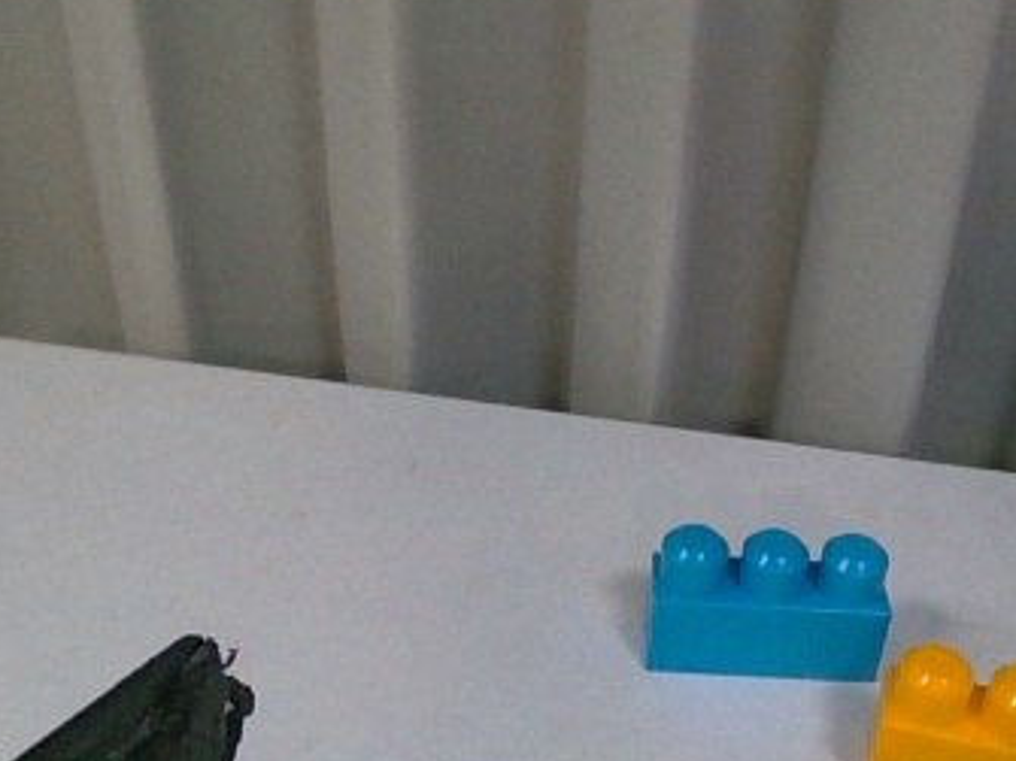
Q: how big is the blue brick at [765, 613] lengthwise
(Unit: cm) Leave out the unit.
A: 9.5
